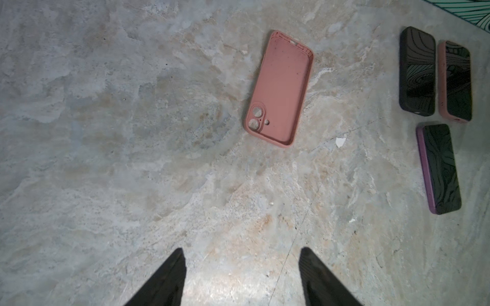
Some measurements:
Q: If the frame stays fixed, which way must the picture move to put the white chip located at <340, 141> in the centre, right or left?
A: left
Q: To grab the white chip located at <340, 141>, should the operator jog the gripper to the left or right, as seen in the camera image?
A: right
